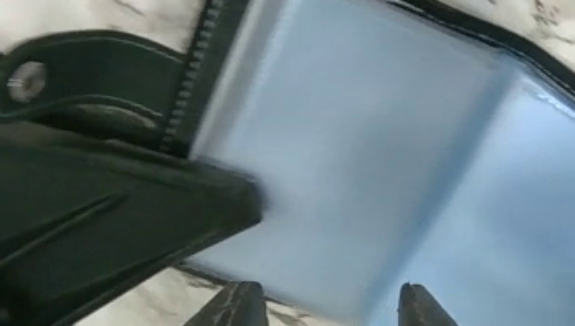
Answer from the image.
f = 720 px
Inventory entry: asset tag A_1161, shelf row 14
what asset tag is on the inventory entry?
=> The asset tag is A_1161.
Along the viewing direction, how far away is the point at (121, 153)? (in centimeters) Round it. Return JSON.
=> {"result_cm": 18}
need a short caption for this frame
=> Open card holder on a marbled surface
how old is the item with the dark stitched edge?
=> Can't tell its age from the photo.
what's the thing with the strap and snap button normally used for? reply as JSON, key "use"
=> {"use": "storing and carrying cards"}
